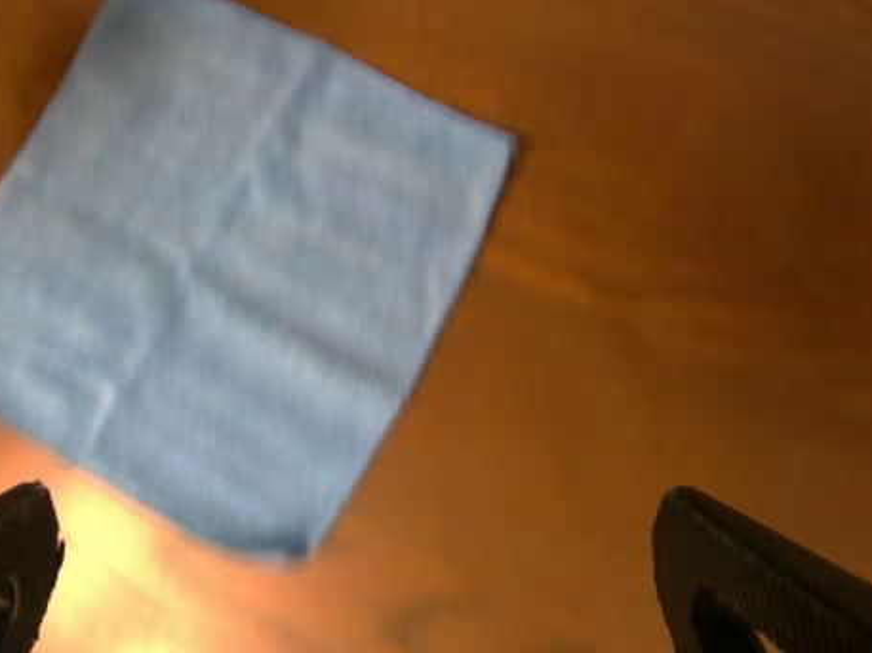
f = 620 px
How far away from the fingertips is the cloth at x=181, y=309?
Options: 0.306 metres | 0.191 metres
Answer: 0.306 metres
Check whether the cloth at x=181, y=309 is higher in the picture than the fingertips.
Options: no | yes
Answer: yes
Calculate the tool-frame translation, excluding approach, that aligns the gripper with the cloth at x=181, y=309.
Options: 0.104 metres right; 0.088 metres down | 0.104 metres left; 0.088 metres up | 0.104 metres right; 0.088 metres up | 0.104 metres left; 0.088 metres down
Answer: 0.104 metres left; 0.088 metres down
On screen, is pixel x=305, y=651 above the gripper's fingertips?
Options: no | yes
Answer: no
